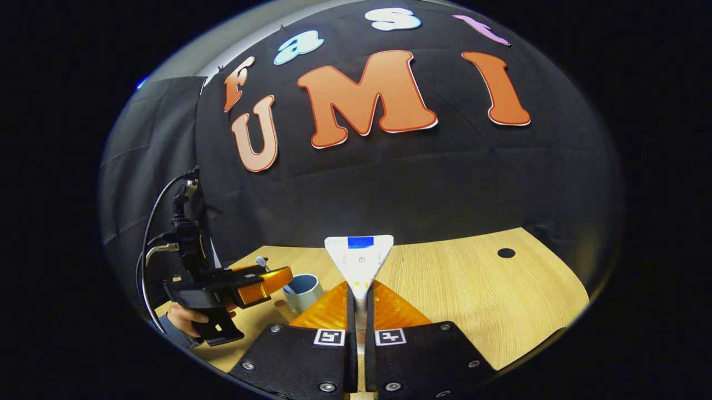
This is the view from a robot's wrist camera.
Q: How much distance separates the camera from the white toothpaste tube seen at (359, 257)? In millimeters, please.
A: 133 millimeters.
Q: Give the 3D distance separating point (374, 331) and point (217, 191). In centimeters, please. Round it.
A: 100 centimeters.
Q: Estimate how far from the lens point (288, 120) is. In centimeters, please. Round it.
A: 53 centimeters.
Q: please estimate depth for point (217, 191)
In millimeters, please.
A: 723 millimeters.
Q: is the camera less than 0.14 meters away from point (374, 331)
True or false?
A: True.
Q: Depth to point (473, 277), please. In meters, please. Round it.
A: 0.29 meters.
